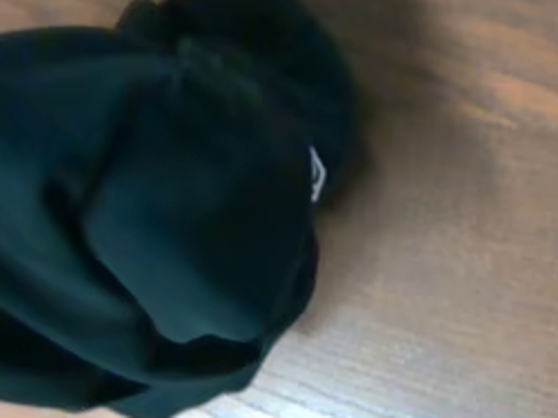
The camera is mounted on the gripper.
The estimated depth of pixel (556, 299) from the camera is 12.6in.
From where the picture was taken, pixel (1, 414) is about 16.0in away.
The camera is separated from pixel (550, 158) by 13.2in.
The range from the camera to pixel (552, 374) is 12.4in.
